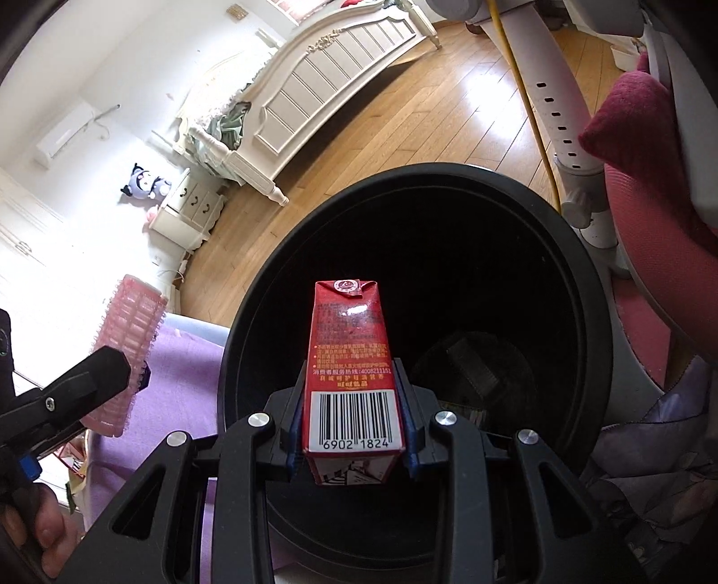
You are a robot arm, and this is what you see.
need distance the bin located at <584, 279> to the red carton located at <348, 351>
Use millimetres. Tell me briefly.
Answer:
Approximately 106 mm.
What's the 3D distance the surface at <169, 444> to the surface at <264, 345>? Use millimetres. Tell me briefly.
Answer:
Straight line: 193 mm.
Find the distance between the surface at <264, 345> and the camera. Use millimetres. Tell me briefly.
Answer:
Roughly 253 mm.
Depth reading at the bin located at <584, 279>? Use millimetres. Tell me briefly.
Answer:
Close to 87 mm.
